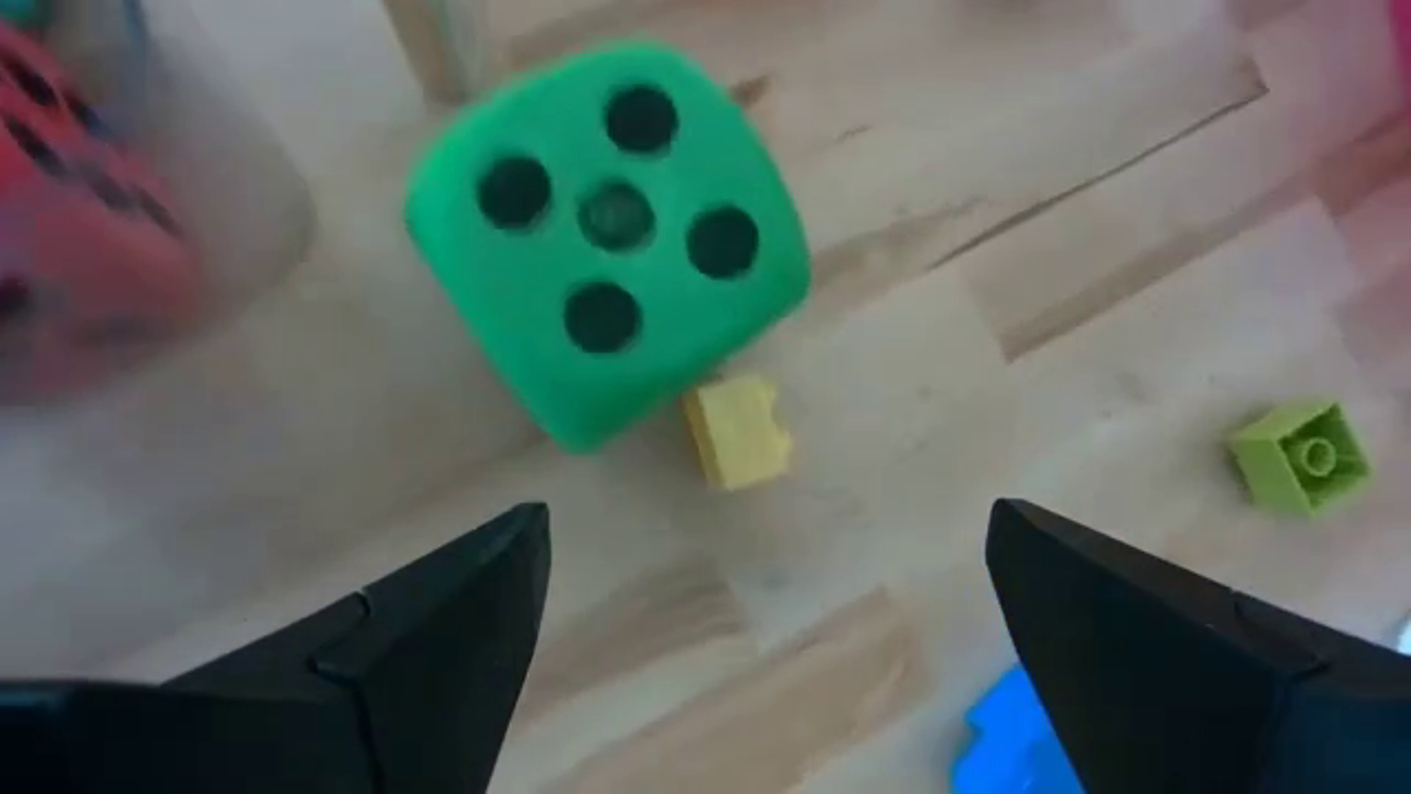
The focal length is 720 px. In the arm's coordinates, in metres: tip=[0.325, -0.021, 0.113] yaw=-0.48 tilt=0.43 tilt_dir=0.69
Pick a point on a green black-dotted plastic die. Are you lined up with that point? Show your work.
Green black-dotted plastic die: pixel (607, 239)
Going straight down, the gripper lands at: (675, 479)
Offset right in the image ≈ -0.025 m
Offset up in the image ≈ 0.057 m
Image right, in the arm's axes = (cos(yaw), sin(yaw)) = (cos(-0.48), sin(-0.48)) = (0.887, -0.462)
Image up, in the arm's axes = (-sin(yaw), cos(yaw)) = (0.462, 0.887)
Move = offset right × image right + offset up × image up = -0.025 × (0.887, -0.462) + 0.057 × (0.462, 0.887) = (0.004, 0.062) m
Target = tip + move = (0.325, -0.021) + (0.004, 0.062) = (0.329, 0.041) m
Length of the move = √(0.004² + 0.062²) = 0.062 m
Lined up (within 0.02 m)? 0.062 ≥ 0.02, so no
